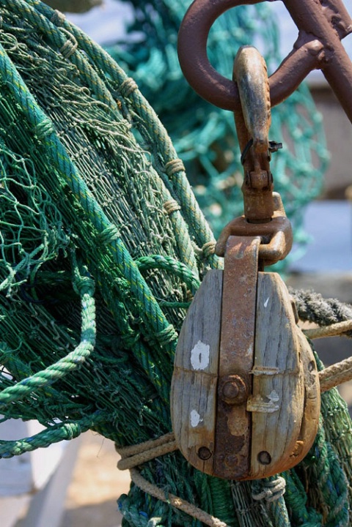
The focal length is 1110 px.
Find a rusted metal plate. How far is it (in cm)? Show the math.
Pixel: (235, 357)
Endpoints: (229, 478), (242, 238)
Apparent size = √((242 - 229)² + (478 - 238)²) = 240 px
Real size ≈ 24.5 cm
Depth = focal length × real size / apparent size = 1110 × 24.5 / 240 = 113.3 cm
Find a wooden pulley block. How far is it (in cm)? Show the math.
Pixel: (243, 372)
Endpoints: (239, 236), (246, 478)
Apparent size = √((246 - 239)² + (478 - 236)²) = 242 px
Real size ≈ 24.8 cm
Depth = focal length × real size / apparent size = 1110 × 24.8 / 242 = 113.8 cm
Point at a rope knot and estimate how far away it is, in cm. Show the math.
Pixel: (270, 490)
Endpoints: (251, 496), (285, 483)
Apparent size = √((285 - 251)² + (496 - 483)²) = 36 px
Real size ≈ 4.1 cm
Depth = focal length × real size / apparent size = 1110 × 4.1 / 36 = 126.4 cm
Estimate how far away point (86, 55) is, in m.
1.371
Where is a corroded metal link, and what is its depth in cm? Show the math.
Pixel: (254, 132)
Endpoints: (249, 46), (259, 222)
Apparent size = √((259 - 249)² + (222 - 46)²) = 176 px
Real size ≈ 18.5 cm
Depth = focal length × real size / apparent size = 1110 × 18.5 / 176 = 116.7 cm
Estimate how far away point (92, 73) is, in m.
1.351
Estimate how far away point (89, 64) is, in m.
1.361
